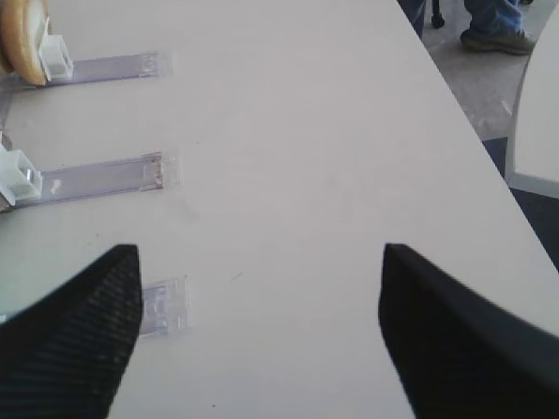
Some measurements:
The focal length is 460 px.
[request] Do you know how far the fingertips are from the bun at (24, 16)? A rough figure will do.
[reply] 40 centimeters
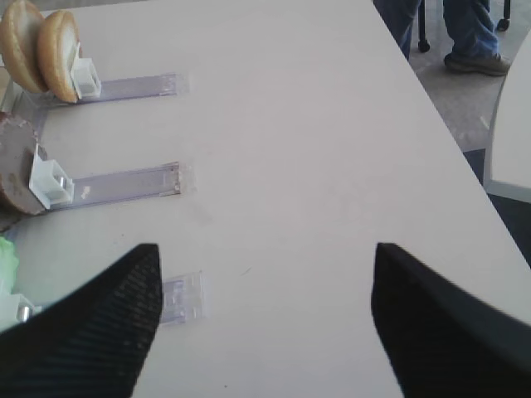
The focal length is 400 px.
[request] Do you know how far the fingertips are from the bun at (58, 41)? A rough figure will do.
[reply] 40 centimeters
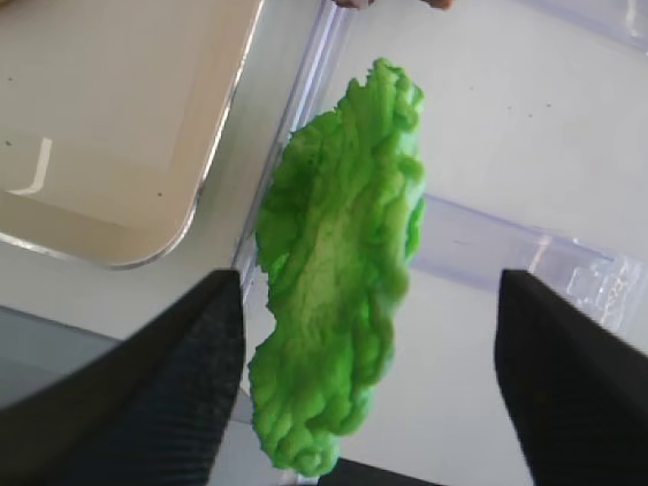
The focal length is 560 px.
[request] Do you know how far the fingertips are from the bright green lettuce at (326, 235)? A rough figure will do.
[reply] 6 centimeters
